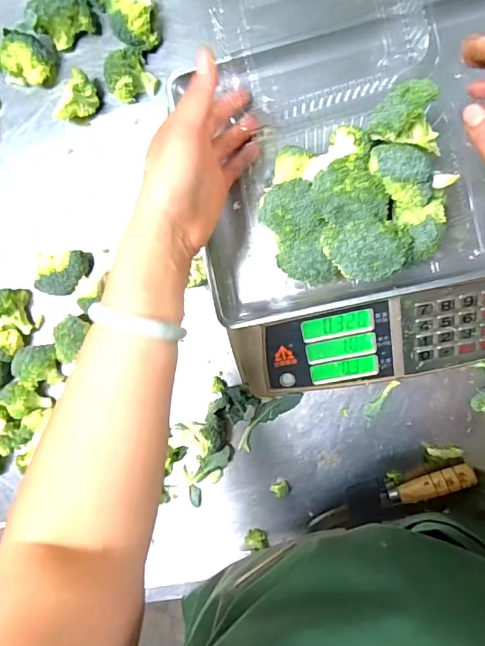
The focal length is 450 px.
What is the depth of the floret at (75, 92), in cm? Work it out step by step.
Endpoints: (81, 70), (58, 120)
Actual size ≈ 6.5 cm
Size in pixels = √((81 - 58)² + (120 - 70)²) = 55 px
Depth = focal length × actual size / size in pixels = 450 × 6.5 / 55 = 53.2 cm
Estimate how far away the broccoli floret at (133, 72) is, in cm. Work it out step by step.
Endpoints: (111, 52), (140, 97)
Actual size ≈ 6.2 cm
Size in pixels = √((140 - 111)² + (97 - 52)²) = 54 px
Depth = focal length × actual size / size in pixels = 450 × 6.2 / 54 = 51.7 cm
